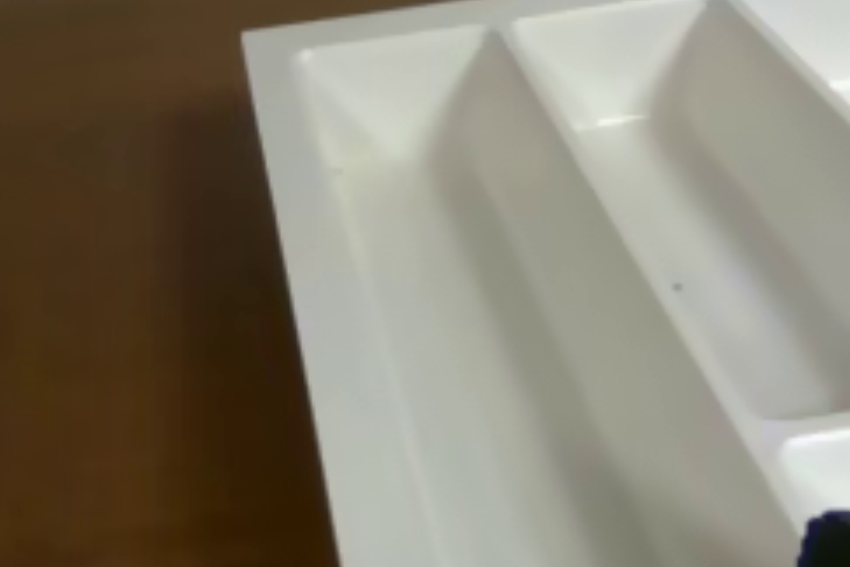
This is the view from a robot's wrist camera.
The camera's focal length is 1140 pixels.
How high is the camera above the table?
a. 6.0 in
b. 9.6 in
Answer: b. 9.6 in
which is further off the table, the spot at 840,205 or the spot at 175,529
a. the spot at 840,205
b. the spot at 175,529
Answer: a. the spot at 840,205
